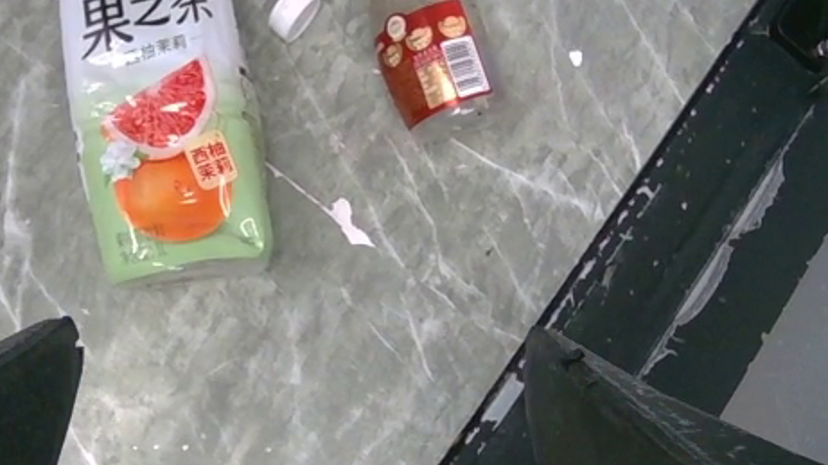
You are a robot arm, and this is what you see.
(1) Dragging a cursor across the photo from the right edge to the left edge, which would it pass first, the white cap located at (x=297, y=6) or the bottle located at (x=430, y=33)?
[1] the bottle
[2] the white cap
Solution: [1]
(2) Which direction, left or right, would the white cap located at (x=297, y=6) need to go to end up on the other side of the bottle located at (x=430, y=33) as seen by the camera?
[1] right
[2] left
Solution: [1]
